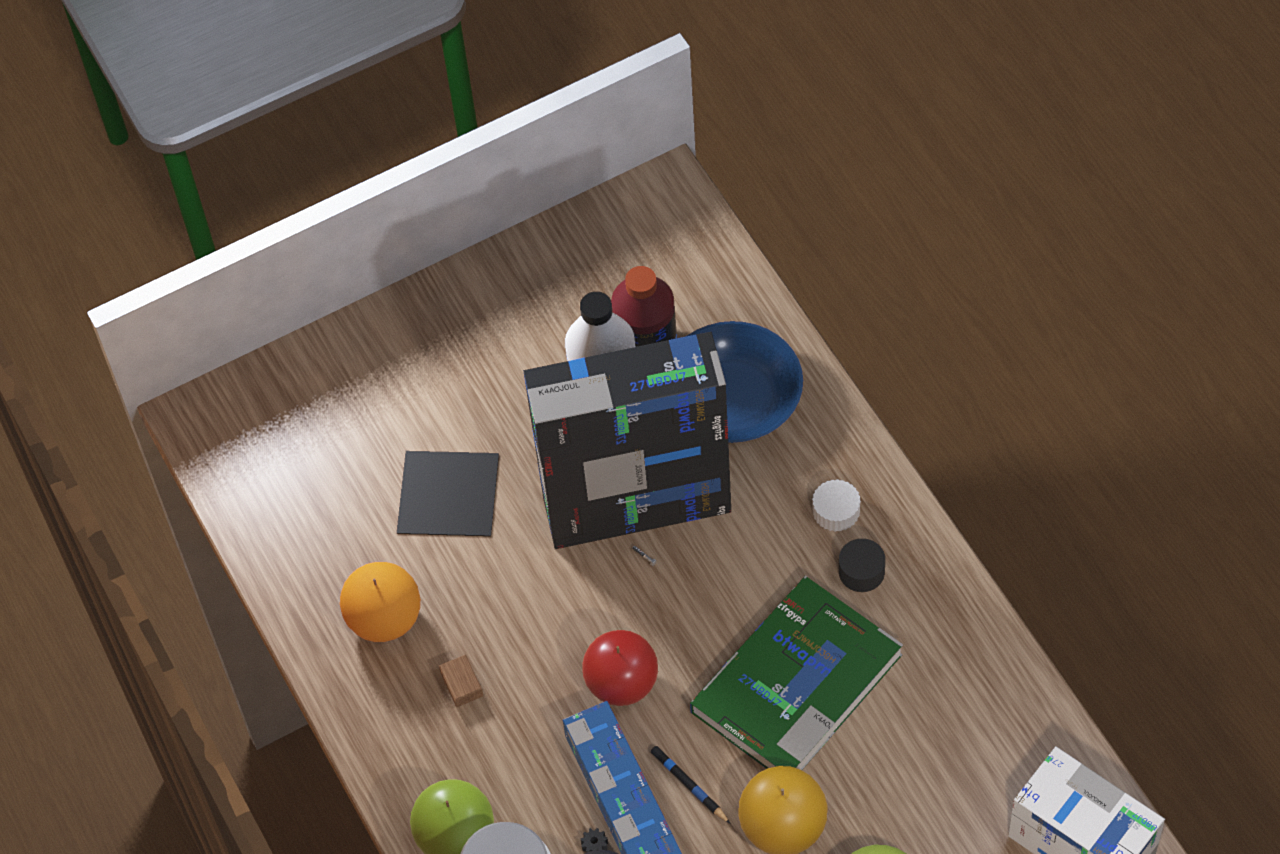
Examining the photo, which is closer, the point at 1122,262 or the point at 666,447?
the point at 666,447

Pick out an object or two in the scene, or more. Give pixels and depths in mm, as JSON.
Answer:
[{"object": "pen", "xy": [688, 783], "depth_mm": 2745}]

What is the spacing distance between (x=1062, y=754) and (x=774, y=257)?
4.852ft

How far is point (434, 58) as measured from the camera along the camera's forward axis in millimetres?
4231

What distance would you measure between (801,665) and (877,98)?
1541 mm

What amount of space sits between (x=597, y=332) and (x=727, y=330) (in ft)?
0.73

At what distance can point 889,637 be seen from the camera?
9.176 feet

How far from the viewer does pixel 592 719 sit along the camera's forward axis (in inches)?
108.26

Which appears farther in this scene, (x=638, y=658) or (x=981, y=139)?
(x=981, y=139)

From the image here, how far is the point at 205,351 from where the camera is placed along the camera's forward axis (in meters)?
2.98

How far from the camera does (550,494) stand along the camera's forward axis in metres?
2.79

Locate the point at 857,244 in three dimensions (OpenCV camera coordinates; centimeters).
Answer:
(29.4, -24.7, 403.4)

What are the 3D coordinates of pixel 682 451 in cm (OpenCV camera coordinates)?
(4.0, 2.3, 277.8)

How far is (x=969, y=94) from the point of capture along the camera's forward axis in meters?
4.15

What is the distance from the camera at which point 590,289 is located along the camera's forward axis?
3039 mm

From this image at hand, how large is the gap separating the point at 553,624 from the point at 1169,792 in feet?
3.54

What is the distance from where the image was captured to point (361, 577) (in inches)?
110.42

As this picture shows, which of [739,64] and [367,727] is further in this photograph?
[739,64]
